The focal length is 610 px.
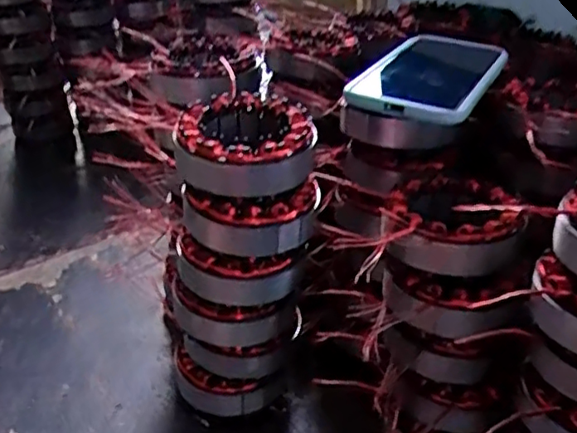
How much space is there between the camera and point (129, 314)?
0.560 metres

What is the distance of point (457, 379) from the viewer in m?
0.391

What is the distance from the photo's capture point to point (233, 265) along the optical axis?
38.2 cm

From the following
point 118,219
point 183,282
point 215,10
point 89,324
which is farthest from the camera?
point 215,10

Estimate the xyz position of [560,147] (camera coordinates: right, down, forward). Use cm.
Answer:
(19.7, -5.0, 44.1)

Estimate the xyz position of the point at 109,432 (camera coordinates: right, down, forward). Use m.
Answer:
(-0.133, 0.161, 0.452)

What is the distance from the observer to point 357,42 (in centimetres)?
56.1

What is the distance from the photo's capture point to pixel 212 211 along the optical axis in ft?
1.203

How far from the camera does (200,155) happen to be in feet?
1.151

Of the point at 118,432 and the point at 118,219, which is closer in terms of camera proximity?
the point at 118,432

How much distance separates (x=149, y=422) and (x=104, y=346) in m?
0.097

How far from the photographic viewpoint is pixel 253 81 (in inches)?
18.75

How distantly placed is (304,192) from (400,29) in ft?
0.925

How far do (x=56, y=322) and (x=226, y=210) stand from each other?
27.6 centimetres

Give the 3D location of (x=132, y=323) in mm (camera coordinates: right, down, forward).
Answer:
(-143, 97, 555)

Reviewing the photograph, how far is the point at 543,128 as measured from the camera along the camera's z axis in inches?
16.63

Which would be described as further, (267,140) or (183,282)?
(183,282)

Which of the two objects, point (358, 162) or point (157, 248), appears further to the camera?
point (157, 248)

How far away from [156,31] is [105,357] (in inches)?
22.02

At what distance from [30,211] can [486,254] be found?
0.545 meters

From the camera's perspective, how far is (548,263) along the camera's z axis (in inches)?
13.16

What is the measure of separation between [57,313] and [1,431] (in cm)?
13.4

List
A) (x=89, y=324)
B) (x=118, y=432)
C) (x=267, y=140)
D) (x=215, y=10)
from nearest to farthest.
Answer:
(x=267, y=140) → (x=118, y=432) → (x=89, y=324) → (x=215, y=10)
